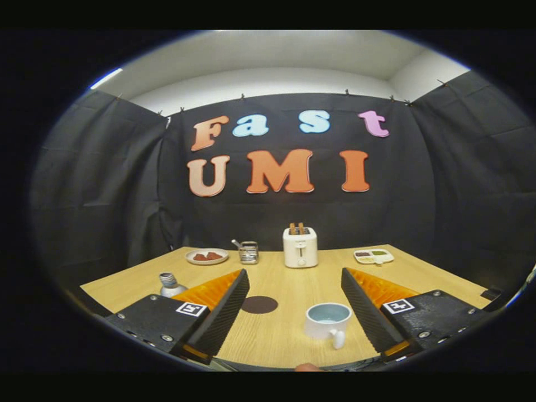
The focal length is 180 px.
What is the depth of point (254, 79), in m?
1.01
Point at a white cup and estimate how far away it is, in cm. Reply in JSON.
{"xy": [326, 314], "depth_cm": 29.8}
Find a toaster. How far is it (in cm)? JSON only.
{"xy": [297, 238], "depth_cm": 63.1}
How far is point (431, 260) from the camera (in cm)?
82.6
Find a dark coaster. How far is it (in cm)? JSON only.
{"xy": [259, 305], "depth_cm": 38.9}
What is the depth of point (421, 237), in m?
0.86
